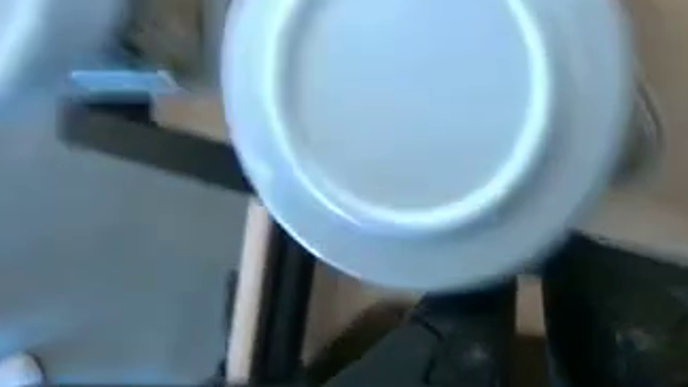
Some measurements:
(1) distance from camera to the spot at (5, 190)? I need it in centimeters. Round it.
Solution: Approximately 75 centimeters.
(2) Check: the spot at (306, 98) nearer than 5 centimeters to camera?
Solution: No
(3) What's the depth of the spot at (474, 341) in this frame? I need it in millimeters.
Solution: It's 67 millimeters away.
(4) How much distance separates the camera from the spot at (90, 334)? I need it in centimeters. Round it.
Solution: The camera is 74 centimeters from the spot at (90, 334).
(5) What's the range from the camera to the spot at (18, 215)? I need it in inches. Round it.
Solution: It's 30 inches away.
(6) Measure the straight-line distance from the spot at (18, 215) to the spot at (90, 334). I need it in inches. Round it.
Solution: Straight line: 5 inches.
